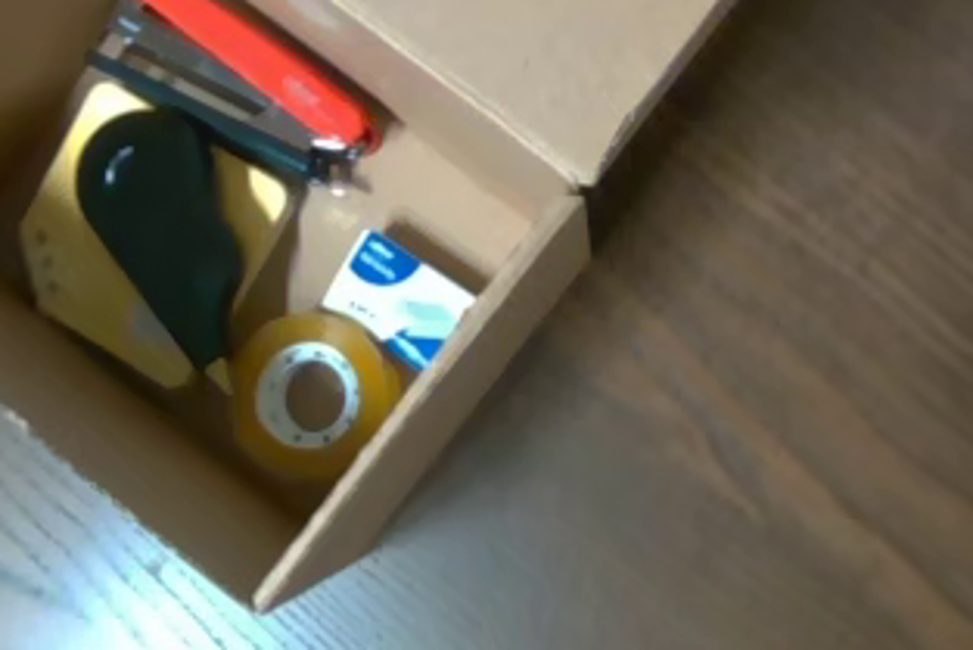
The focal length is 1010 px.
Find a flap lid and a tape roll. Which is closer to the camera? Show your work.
Flap lid: pixel (554, 13), depth ~ 23.5 cm
Tape roll: pixel (318, 346), depth ~ 33.4 cm
Compare the depths: 23.5 < 33.4
Answer: flap lid
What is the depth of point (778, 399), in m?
0.333
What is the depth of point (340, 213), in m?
0.345
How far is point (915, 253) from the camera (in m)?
0.324
